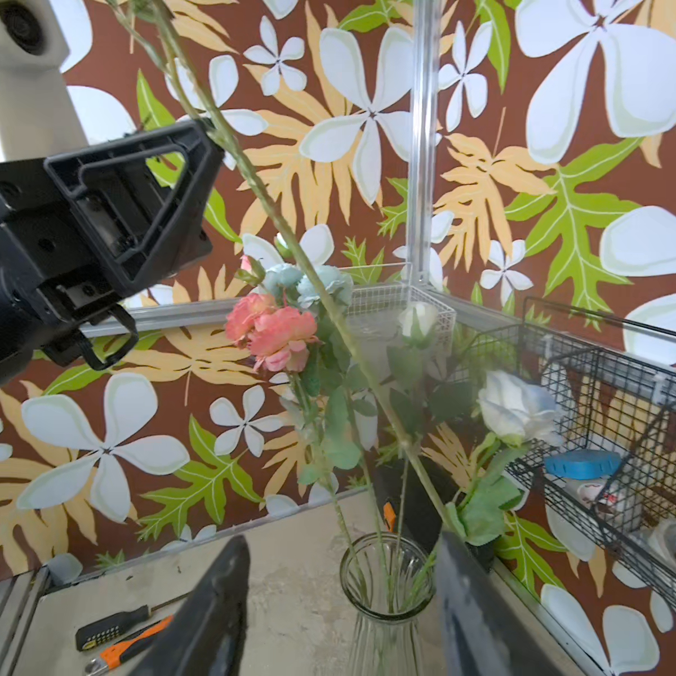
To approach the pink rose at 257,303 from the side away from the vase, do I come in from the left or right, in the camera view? left
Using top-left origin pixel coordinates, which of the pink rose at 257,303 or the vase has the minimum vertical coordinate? the pink rose
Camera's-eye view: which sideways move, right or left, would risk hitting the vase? right
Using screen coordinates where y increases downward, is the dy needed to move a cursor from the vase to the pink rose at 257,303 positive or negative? negative
